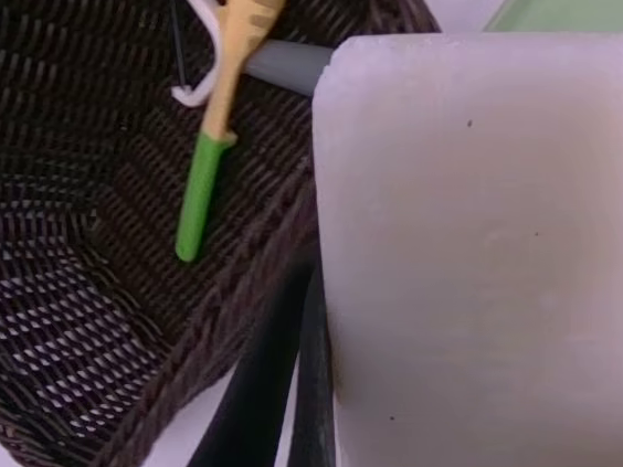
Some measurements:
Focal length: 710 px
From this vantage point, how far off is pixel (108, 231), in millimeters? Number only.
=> 454
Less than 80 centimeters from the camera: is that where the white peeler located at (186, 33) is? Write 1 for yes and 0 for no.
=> 1
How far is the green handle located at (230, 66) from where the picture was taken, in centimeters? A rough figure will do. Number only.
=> 35
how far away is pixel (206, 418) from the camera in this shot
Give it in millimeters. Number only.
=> 432
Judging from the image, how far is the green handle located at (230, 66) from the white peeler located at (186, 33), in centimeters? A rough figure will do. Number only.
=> 6
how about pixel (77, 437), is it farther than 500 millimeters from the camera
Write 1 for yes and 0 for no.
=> 0
